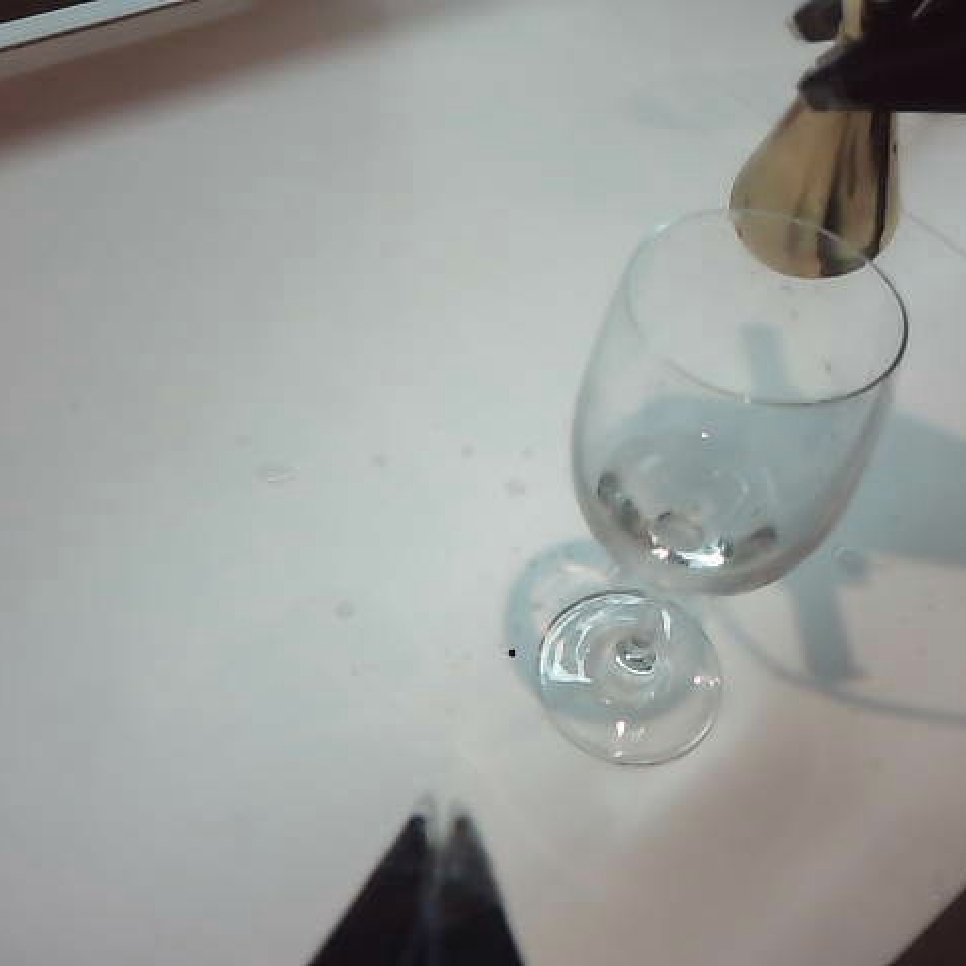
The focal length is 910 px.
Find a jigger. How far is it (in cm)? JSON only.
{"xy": [816, 192], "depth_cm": 25.2}
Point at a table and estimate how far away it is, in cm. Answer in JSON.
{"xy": [168, 506], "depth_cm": 40.0}
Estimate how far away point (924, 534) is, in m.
0.418
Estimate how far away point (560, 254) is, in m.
0.516
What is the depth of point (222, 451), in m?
0.419
